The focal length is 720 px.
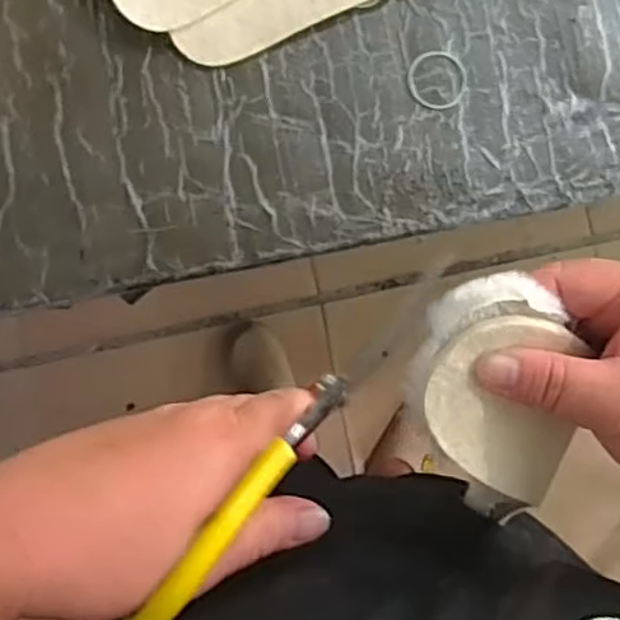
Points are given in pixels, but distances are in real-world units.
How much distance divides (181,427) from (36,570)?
0.212ft

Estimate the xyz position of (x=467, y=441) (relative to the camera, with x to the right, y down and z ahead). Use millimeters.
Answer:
(60, 48, 270)

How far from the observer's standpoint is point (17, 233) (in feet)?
1.67

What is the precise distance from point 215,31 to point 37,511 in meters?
0.35

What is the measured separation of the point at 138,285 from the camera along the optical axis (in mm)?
507

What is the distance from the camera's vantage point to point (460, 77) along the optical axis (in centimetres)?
48.9

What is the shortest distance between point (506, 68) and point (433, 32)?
2.29 inches

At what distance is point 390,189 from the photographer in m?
0.49

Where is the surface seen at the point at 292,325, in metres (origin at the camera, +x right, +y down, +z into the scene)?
(-0.024, 0.021, 1.266)

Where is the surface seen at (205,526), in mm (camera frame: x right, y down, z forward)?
(-34, 73, 264)

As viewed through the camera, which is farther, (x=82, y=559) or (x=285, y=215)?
(x=285, y=215)

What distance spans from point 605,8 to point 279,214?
0.920 feet

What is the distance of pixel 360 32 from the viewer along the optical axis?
49.3 cm

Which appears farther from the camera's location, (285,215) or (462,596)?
(285,215)

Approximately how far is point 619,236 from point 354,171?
90.1 centimetres

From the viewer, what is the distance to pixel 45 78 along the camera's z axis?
1.665 feet

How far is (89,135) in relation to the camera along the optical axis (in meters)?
0.51

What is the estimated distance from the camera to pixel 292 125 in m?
0.50

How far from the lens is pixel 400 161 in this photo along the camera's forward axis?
0.49 metres

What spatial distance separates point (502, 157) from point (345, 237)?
0.12 m

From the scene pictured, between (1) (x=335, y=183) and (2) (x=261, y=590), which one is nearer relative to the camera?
(2) (x=261, y=590)
